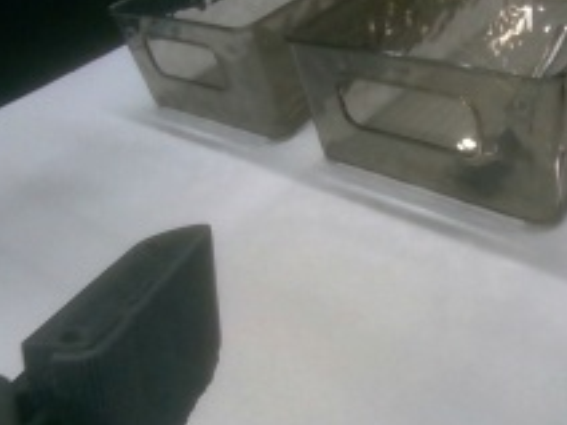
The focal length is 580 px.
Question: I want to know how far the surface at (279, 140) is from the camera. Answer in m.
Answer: Around 0.381 m.

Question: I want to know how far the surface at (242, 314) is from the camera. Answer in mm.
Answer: It's 268 mm away.

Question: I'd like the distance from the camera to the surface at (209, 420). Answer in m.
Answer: 0.229 m or so.

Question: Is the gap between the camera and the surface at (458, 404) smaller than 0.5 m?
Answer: Yes

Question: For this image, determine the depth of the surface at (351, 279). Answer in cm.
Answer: 26.5 cm or so.

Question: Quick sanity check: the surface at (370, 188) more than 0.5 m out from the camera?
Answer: No

